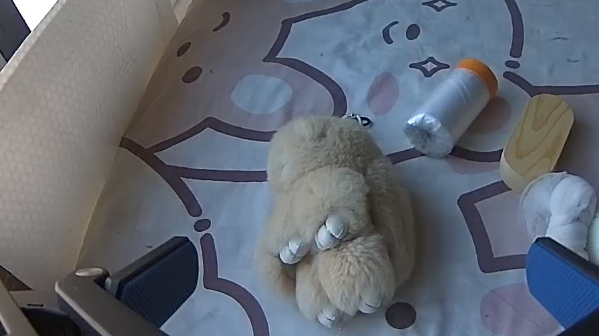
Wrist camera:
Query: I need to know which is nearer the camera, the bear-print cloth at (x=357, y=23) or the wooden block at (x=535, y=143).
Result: wooden block
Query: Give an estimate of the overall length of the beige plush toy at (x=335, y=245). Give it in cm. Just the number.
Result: 14.8
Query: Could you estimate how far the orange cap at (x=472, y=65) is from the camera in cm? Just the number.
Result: 42.1
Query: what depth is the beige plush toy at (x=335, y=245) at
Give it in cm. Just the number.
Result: 31.2
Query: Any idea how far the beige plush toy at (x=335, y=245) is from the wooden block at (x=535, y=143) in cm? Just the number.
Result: 18.3
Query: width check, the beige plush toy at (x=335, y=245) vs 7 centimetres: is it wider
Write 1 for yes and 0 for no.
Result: 1
